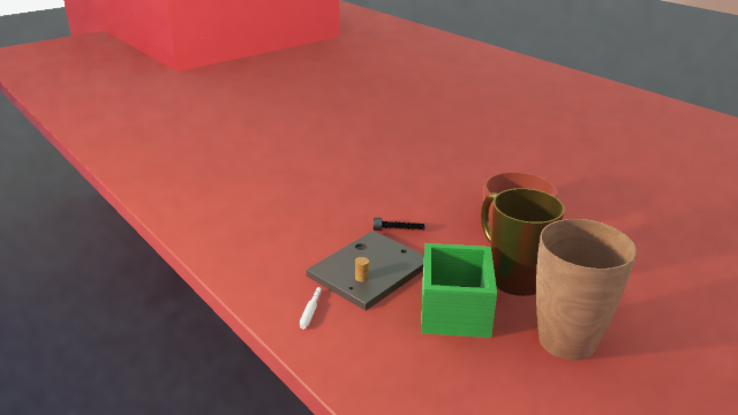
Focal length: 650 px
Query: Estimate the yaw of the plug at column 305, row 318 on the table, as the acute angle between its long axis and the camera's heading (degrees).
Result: 11°
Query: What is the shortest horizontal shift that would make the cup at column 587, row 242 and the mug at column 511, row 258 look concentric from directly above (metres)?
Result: 0.120 m
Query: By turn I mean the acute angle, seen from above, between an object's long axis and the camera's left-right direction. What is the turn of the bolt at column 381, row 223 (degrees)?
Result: 6°
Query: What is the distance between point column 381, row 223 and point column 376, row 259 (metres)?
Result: 0.084 m
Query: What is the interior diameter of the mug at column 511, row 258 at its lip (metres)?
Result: 0.078 m
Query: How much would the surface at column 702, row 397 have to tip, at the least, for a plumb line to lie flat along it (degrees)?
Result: 90°
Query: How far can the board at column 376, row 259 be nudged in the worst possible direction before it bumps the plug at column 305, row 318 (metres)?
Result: 0.011 m
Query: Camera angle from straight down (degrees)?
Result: 60°
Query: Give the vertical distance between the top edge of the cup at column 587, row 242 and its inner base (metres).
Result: 0.125 m
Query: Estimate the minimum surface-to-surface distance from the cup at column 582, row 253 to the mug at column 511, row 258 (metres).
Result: 0.033 m
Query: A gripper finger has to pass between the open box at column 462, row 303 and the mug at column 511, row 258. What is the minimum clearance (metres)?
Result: 0.009 m
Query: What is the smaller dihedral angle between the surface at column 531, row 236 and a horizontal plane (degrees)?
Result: 87°
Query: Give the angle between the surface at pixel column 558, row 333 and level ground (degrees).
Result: 80°
